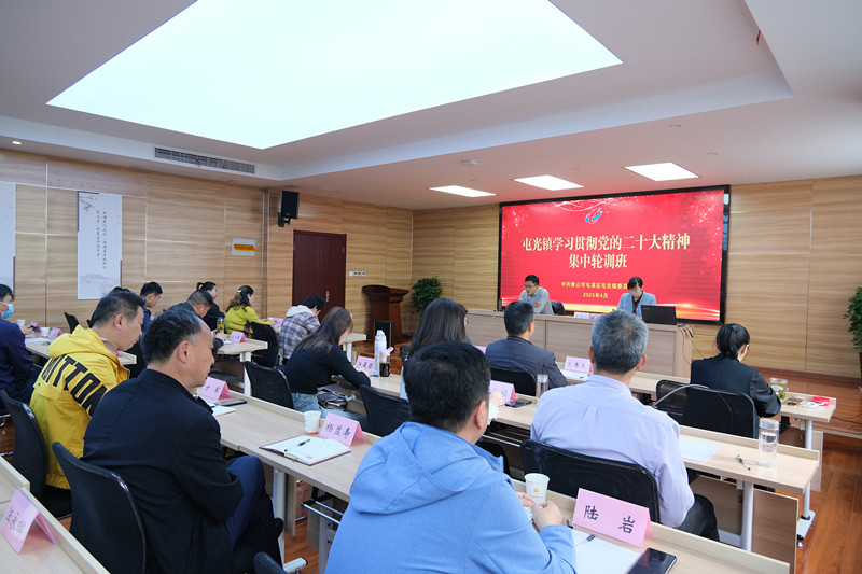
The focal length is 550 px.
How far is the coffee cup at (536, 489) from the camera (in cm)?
173.2
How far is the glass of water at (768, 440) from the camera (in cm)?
212.9
